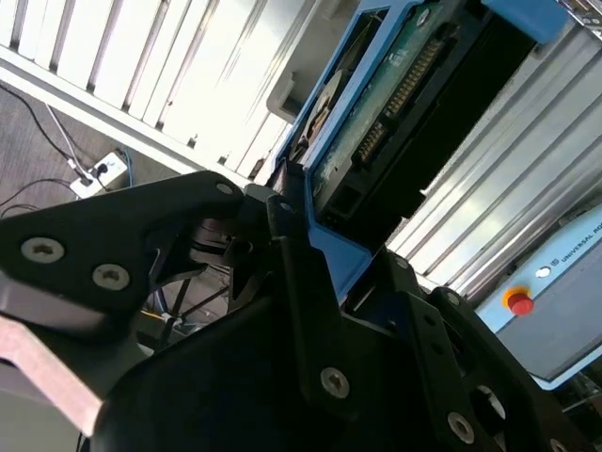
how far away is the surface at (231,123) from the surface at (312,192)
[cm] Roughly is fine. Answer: 31 centimetres.
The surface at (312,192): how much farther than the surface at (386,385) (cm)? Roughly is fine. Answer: 6 centimetres.
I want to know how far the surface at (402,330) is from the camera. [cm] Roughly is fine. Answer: 9 centimetres.
